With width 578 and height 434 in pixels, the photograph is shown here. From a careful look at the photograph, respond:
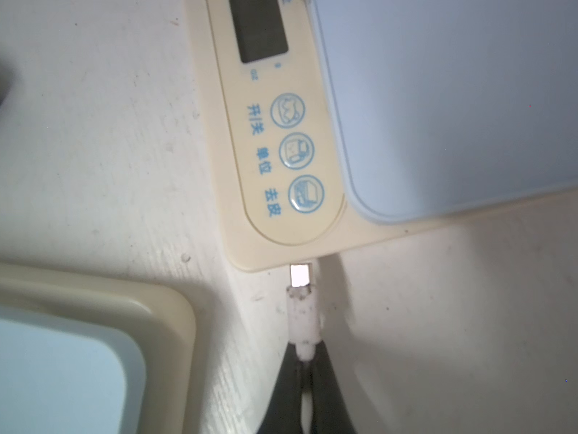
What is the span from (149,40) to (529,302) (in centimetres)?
19.2

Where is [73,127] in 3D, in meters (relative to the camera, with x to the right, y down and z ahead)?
(-0.098, -0.038, 0.117)

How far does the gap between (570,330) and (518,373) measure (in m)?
0.03

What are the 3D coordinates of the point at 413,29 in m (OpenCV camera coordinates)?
(0.045, -0.063, 0.084)

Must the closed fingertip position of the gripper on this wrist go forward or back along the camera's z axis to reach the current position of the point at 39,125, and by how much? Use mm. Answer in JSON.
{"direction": "forward", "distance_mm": 24}

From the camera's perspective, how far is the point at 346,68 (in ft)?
0.29

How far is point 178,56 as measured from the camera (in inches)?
4.49

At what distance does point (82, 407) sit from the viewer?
0.232 feet

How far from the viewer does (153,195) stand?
0.11 m

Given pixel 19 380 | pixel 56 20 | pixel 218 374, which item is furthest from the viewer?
pixel 56 20

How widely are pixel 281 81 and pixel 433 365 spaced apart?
12.3 centimetres

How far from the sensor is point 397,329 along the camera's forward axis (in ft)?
0.30

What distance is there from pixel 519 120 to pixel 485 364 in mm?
83

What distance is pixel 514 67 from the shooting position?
0.08m

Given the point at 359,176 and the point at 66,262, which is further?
the point at 66,262

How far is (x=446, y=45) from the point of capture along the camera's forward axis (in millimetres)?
82

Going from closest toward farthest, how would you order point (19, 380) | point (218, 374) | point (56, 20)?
point (19, 380) < point (218, 374) < point (56, 20)

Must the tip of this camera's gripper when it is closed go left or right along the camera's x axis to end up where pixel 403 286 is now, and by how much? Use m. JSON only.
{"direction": "right", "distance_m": 0.039}

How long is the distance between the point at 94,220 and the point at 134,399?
73mm

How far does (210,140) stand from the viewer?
108 mm

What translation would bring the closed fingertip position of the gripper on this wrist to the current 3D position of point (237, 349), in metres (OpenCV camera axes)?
(-0.027, 0.000, 0.005)

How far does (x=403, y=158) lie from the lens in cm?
8.1

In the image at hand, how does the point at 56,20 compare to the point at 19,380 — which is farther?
the point at 56,20

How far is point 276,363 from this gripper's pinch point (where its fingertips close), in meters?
0.01

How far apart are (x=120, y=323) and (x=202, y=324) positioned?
28mm

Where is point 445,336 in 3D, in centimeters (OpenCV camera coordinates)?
(6.0, 4.3, 9.0)
